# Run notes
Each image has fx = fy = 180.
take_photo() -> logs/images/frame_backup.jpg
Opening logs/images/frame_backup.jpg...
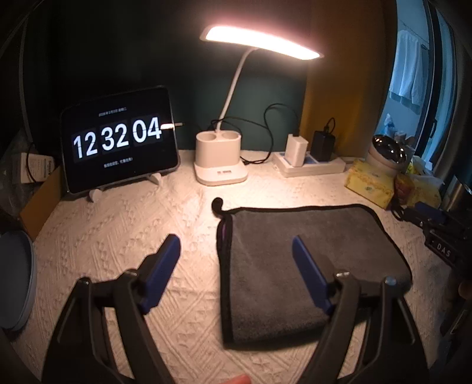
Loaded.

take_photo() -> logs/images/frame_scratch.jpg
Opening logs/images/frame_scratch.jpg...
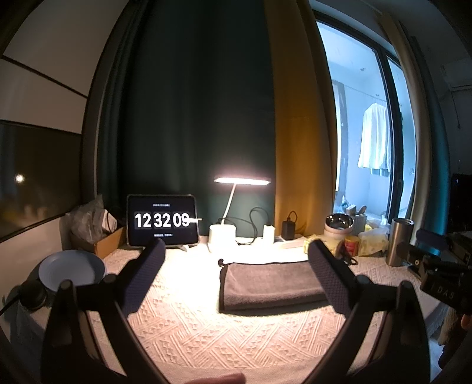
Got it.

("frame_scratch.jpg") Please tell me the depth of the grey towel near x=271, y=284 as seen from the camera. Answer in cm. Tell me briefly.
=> That's 39.5 centimetres.
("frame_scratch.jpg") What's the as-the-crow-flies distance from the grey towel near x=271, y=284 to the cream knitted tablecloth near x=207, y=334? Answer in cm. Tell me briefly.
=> Straight line: 21.1 centimetres.
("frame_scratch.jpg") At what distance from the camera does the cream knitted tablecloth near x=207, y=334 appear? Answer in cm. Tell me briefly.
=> It's about 23.7 centimetres away.
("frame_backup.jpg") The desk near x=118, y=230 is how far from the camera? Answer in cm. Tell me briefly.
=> It's 22.8 centimetres away.
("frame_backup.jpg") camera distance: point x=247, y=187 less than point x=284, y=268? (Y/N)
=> N
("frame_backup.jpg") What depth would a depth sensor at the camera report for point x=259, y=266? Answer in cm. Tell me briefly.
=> 19.8 centimetres.
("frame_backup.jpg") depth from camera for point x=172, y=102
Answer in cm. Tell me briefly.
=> Looks like 33.9 centimetres.
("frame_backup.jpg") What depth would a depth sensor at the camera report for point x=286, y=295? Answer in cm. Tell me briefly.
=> 16.7 centimetres.
